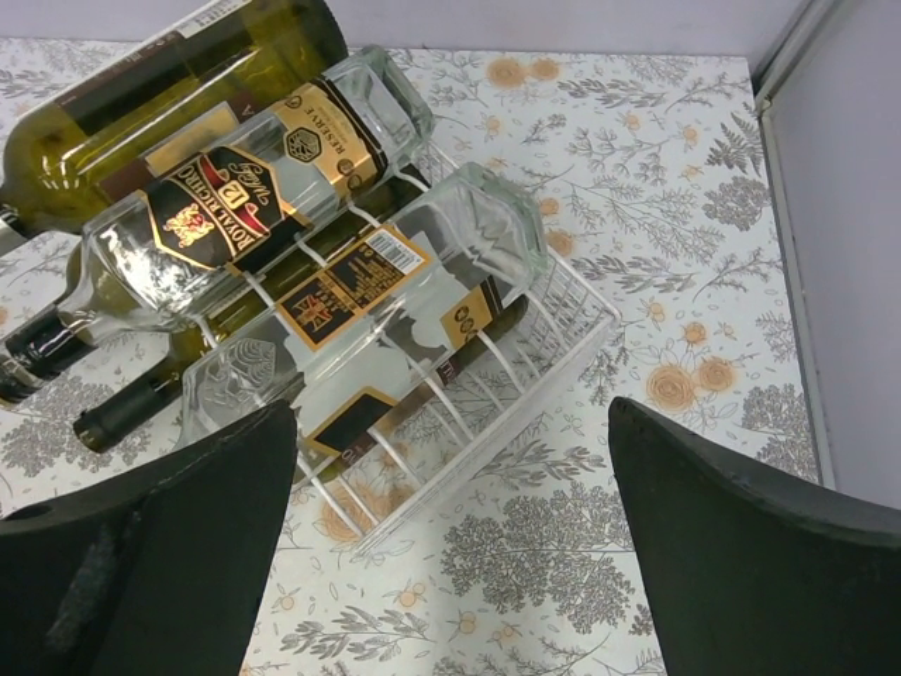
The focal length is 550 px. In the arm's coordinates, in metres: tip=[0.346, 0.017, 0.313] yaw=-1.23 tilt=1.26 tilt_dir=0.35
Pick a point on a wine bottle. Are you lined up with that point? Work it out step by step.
Wine bottle: pixel (396, 303)
Spot straight below the gripper: (460, 514)
Error right in the picture ≈ -0.028 m
Error up in the picture ≈ 0.079 m
Picture right, in the arm's axes = (cos(yaw), sin(yaw)) = (cos(-1.23), sin(-1.23)) = (0.334, -0.942)
Picture up, in the arm's axes = (-sin(yaw), cos(yaw)) = (0.942, 0.334)
Move = error right × picture right + error up × picture up = -0.028 × (0.334, -0.942) + 0.079 × (0.942, 0.334) = (0.065, 0.053) m
Target = tip + move = (0.346, 0.017) + (0.065, 0.053) = (0.411, 0.070) m
Length of the move = √(0.065² + 0.053²) = 0.084 m
Lined up (within 0.02 m)? 0.084 ≥ 0.02, so no
